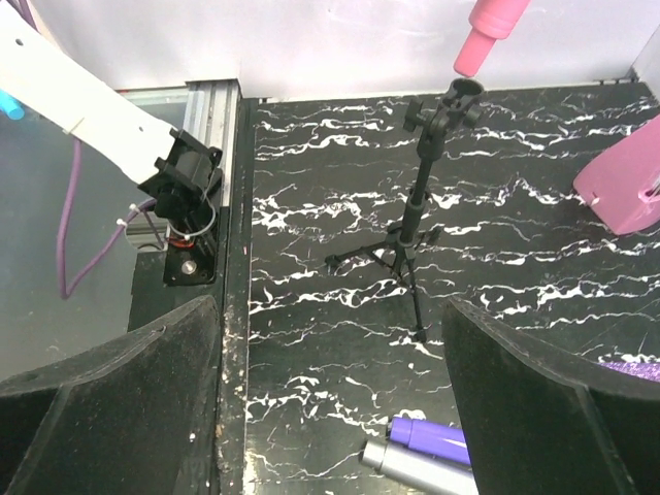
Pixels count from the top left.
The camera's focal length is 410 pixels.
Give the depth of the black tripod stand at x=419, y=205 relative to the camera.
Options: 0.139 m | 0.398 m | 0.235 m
0.398 m

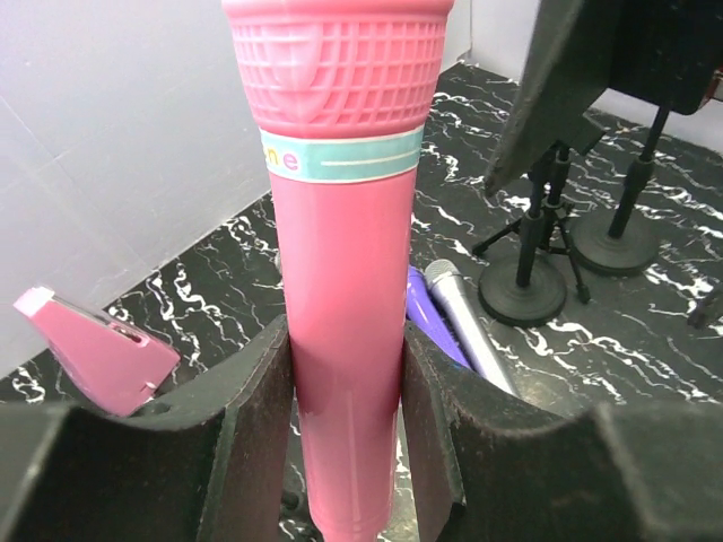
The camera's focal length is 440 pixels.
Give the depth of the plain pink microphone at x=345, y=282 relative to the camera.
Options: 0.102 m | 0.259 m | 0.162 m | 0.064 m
0.102 m

